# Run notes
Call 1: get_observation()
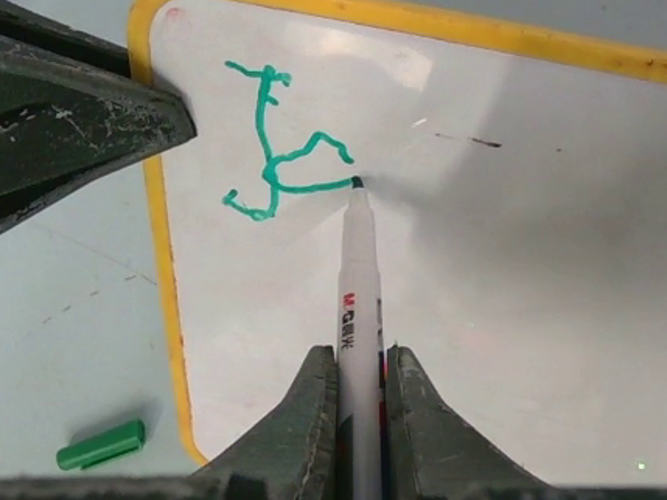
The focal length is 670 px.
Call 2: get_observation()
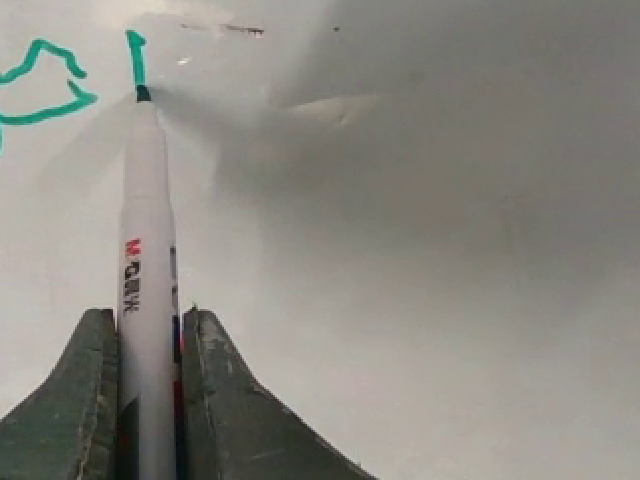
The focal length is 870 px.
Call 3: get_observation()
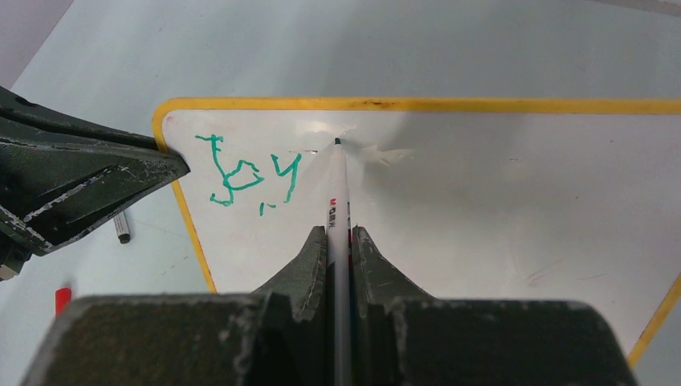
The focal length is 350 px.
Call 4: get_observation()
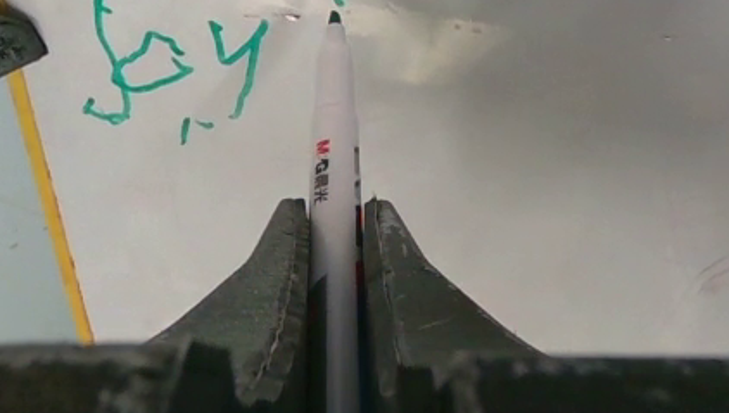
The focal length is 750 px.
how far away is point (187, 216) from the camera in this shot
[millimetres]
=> 253 millimetres.
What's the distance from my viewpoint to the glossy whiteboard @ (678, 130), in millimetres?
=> 208 millimetres.
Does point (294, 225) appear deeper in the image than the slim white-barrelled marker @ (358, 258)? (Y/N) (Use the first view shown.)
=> Y.
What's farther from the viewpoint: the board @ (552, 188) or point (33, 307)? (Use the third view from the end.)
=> Point (33, 307).
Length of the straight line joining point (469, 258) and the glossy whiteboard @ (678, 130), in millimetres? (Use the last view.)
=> 75 millimetres.
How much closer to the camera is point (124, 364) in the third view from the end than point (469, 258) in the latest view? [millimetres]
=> 132 millimetres.
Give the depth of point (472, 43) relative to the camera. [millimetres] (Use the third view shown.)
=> 369 millimetres.
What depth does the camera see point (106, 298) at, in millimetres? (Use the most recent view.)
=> 281 millimetres.
